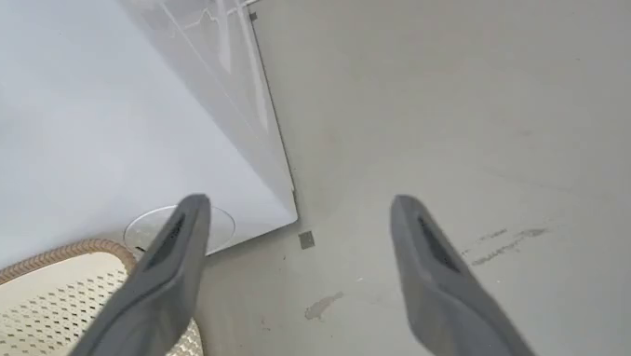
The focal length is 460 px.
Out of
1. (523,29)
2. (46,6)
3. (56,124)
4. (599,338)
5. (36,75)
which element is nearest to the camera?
(46,6)

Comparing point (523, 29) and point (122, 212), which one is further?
point (523, 29)

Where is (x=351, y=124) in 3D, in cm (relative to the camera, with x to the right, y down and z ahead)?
(4.5, -7.0, 59.1)

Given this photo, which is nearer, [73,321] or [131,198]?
[131,198]

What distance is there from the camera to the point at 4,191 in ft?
1.159

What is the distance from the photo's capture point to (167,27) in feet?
1.041

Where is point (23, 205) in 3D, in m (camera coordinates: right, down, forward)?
(-0.250, 0.023, 0.373)

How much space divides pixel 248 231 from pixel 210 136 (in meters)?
0.160

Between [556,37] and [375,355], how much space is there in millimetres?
425

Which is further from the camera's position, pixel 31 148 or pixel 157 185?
pixel 157 185

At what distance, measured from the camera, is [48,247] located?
42.6 centimetres

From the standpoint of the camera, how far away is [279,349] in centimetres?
46.7

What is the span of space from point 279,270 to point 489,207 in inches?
9.22

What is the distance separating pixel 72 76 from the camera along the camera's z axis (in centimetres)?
28.9

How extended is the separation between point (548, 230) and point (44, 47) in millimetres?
449

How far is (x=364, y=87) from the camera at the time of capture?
0.619 meters

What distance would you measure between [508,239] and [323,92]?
313mm

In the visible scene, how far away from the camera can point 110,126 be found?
330 millimetres

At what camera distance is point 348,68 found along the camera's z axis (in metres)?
0.645

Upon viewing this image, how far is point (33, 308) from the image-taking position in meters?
0.473

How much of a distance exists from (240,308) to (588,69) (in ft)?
1.550

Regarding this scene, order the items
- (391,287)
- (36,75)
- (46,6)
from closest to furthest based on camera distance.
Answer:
1. (46,6)
2. (36,75)
3. (391,287)

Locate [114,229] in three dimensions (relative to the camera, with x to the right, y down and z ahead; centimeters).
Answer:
(-19.6, 5.0, 42.9)
